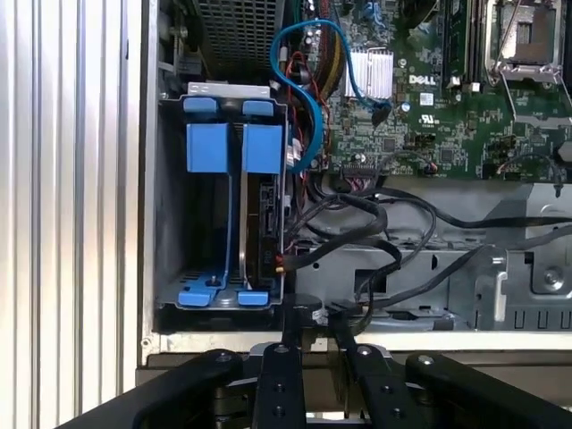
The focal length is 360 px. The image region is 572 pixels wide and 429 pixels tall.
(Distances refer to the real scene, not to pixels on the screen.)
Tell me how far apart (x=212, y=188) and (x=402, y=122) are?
7.56 inches

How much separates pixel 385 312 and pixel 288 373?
170 mm

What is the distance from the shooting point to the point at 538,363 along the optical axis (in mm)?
198

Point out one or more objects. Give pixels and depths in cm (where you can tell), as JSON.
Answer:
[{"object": "disk", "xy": [265, 224], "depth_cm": 19.9}, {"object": "green motherboard", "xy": [429, 117], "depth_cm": 34.0}, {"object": "blue cable", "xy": [307, 97]}]

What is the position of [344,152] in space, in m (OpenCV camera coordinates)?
(0.056, -0.063, 0.333)

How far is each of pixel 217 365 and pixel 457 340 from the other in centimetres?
14.9

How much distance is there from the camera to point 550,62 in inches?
13.53

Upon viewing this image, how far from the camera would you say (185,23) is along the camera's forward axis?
0.685 ft

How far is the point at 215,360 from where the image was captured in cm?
10.4

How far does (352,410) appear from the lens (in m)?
0.10

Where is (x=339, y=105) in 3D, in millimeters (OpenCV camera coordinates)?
(50, -107, 331)

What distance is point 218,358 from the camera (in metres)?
0.10

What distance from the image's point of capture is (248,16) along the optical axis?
0.21 metres

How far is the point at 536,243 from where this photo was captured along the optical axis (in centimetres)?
23.0

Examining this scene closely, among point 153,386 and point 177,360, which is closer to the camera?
point 153,386

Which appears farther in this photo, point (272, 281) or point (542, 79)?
point (542, 79)

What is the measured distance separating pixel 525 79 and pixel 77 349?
1.431ft

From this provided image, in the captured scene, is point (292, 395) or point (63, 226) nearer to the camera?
point (292, 395)
